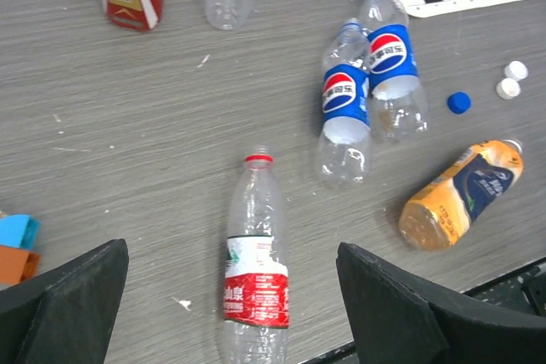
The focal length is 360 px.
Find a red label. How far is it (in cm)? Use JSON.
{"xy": [256, 299], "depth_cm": 33.2}
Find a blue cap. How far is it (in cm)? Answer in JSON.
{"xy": [457, 102], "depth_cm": 50.9}
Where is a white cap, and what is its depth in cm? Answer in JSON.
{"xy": [507, 88], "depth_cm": 53.9}
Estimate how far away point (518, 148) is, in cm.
47.0
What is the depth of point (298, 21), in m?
0.498
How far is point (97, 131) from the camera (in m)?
0.402
